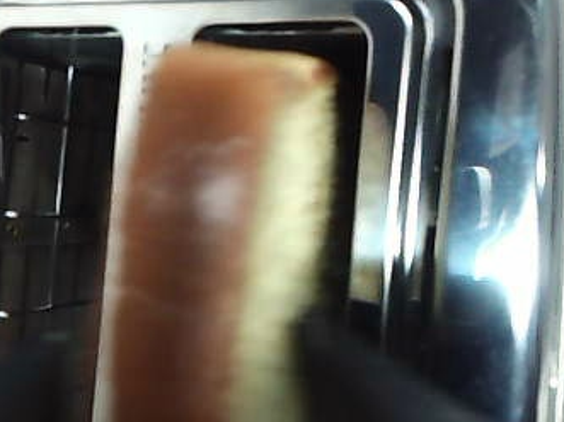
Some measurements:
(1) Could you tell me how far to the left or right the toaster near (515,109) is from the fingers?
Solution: right by 5 centimeters
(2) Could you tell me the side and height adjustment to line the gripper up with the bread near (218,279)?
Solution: right by 1 centimeter; up by 1 centimeter
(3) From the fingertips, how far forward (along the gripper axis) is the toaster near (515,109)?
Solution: 1 centimeter
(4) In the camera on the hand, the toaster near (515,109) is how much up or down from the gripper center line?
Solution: up by 4 centimeters
